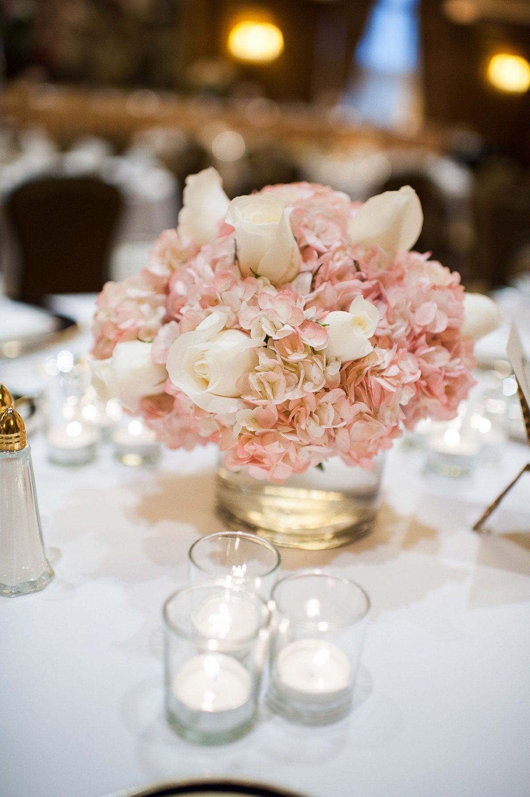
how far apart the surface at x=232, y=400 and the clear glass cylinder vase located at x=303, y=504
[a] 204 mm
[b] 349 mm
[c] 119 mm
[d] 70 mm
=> c
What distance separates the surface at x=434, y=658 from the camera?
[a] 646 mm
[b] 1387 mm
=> a
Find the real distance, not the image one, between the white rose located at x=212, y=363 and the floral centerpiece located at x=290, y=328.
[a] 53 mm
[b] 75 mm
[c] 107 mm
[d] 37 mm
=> a
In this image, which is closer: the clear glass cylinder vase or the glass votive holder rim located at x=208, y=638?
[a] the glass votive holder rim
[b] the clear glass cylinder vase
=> a
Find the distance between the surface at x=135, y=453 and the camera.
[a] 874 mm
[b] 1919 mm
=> a
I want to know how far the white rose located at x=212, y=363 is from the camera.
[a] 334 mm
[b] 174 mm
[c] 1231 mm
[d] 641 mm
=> d
